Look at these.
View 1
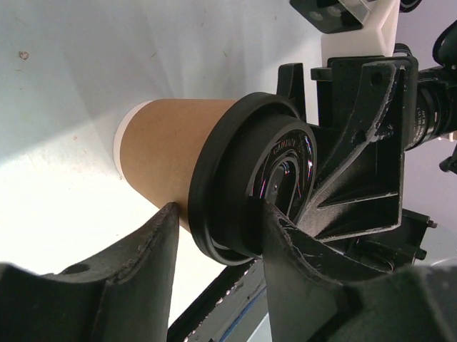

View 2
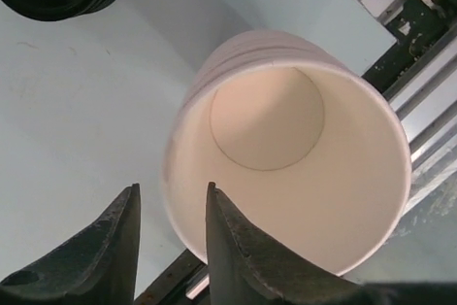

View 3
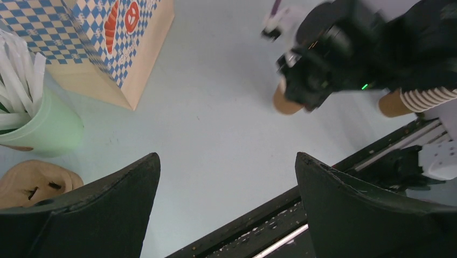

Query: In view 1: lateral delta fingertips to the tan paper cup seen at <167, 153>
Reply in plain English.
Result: 23mm to the left, more or less.
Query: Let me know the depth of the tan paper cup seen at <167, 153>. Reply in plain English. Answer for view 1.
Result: 141mm or so.
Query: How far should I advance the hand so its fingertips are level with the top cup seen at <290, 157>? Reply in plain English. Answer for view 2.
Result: That'd be 58mm.
